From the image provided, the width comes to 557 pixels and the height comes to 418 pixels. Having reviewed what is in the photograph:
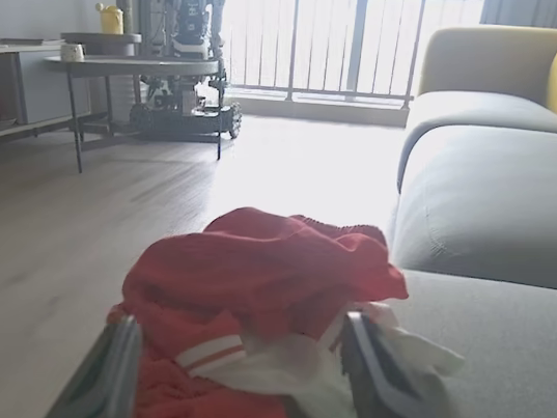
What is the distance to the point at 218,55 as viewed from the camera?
2763 millimetres

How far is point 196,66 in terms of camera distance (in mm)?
2212

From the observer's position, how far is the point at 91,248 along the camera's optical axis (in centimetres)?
141.4

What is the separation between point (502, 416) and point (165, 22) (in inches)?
105.96

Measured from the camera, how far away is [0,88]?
213.5cm

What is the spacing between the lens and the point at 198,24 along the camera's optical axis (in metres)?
2.663

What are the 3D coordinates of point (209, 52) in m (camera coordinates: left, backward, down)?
(0.371, -2.707, -0.818)

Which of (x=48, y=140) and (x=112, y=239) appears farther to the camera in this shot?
(x=48, y=140)

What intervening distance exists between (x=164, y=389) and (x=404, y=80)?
351.0 centimetres

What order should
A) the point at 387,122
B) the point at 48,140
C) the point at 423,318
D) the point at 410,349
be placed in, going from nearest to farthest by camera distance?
1. the point at 410,349
2. the point at 423,318
3. the point at 48,140
4. the point at 387,122

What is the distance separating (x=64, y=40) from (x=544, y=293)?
8.341ft

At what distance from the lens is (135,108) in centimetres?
280.5

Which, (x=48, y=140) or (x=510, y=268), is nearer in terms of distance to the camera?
(x=510, y=268)

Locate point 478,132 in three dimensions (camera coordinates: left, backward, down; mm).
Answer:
(-535, -1441, -205)

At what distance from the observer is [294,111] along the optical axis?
361.0 cm

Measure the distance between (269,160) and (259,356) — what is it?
213.8cm

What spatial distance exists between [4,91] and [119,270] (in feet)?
4.326

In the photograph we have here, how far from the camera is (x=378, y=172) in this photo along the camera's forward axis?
2358 mm

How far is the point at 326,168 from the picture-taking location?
93.81 inches

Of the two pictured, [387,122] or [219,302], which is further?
[387,122]

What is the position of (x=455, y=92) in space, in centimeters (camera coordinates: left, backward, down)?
(-78.0, -238.0, -51.4)

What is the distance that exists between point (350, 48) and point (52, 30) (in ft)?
6.249

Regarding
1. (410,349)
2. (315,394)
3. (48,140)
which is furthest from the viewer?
(48,140)
